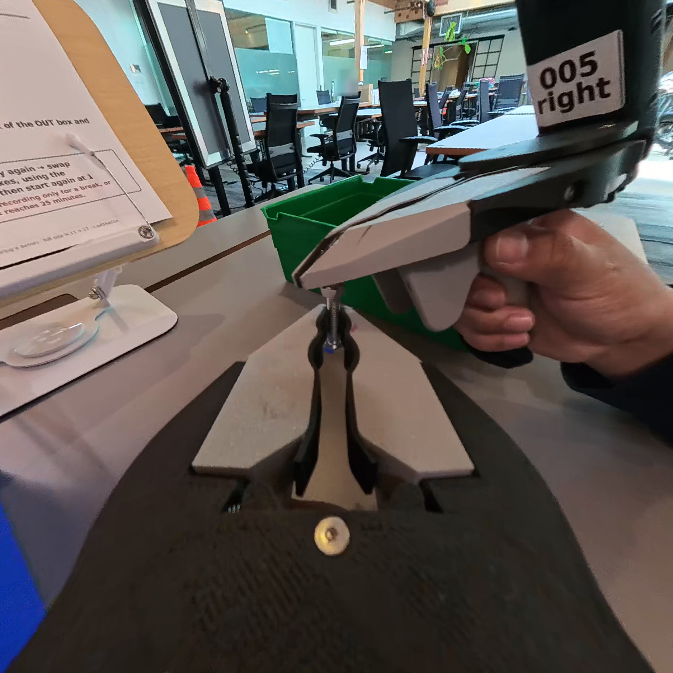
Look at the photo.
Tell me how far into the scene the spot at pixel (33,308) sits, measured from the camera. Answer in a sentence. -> From where the picture was taken, the spot at pixel (33,308) is about 39.4 centimeters away.
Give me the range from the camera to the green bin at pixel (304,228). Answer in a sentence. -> From the lens, the green bin at pixel (304,228) is about 32.6 centimeters away.
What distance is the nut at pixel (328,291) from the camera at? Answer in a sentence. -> From the lens, the nut at pixel (328,291) is about 12.1 centimeters away.
